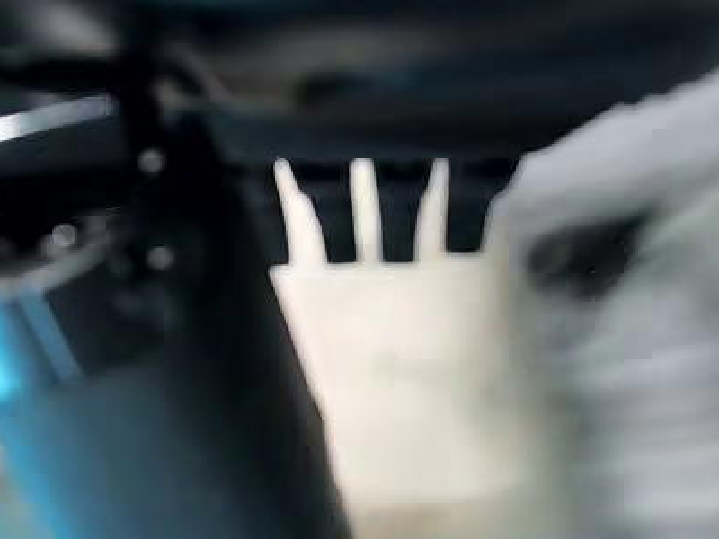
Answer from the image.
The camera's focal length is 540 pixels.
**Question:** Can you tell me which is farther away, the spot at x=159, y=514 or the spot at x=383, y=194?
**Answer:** It's the spot at x=383, y=194.

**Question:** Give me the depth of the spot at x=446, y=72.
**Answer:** That's 5.3 centimeters.

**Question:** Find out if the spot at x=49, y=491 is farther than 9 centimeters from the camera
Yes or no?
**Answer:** no

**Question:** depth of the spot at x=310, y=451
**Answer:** About 9.0 centimeters from the camera.

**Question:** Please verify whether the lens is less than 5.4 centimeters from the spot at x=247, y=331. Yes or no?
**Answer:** no

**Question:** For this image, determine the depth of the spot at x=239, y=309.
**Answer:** It's roughly 7.3 centimeters from the lens.

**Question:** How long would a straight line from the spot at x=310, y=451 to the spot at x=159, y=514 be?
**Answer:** Somewhere around 2.5 centimeters.

